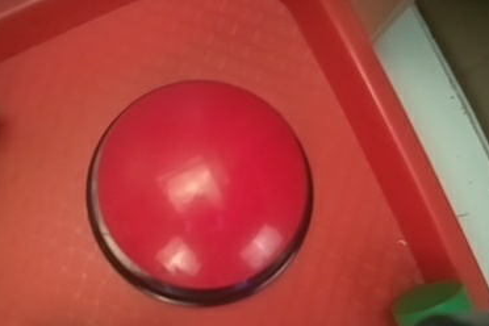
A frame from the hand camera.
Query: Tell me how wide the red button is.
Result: around 7.8 cm
